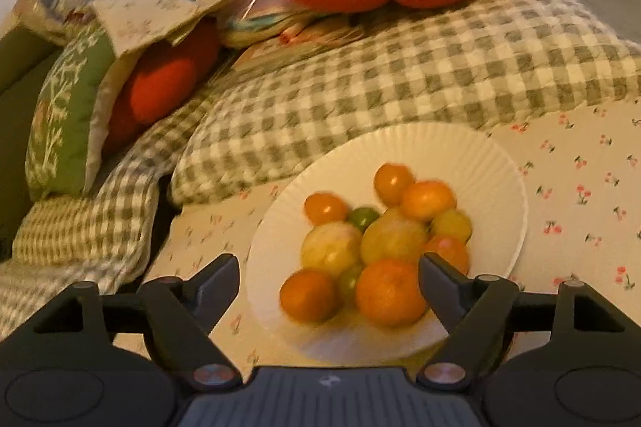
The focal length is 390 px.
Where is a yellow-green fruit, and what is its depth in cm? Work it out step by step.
Position in the image: (452, 224)
Edge pixels: (433, 219), (473, 229)
Apparent size = sqrt((473 - 433)^2 + (229 - 219)^2) = 41 px
Actual size ≈ 2.7 cm
Distance from the camera = focal length * actual size / apparent size = 390 * 2.7 / 41 = 25.7 cm
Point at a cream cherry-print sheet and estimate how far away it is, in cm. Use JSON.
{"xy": [639, 193], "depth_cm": 22.6}
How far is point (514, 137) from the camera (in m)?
0.320
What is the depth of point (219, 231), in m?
0.419
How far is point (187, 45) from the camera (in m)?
0.609
